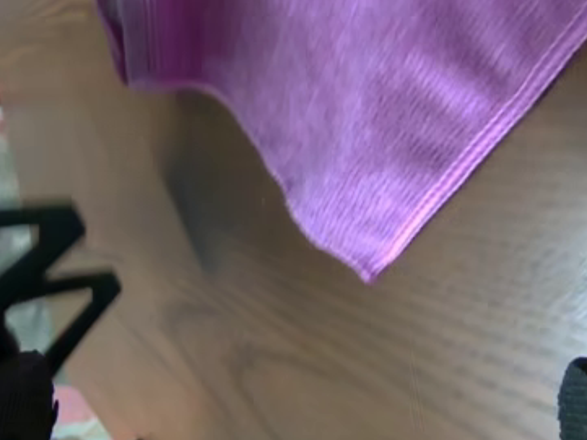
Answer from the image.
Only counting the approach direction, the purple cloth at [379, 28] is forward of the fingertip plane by 9.0cm.
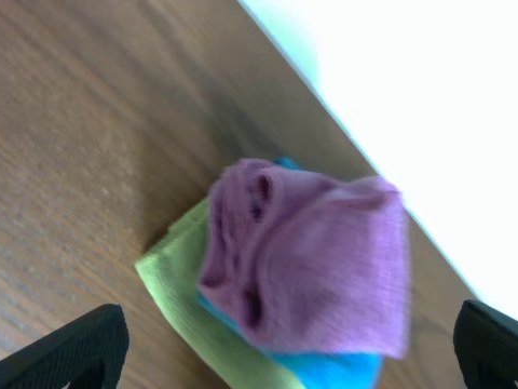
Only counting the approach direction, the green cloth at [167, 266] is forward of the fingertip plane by 10.5cm.
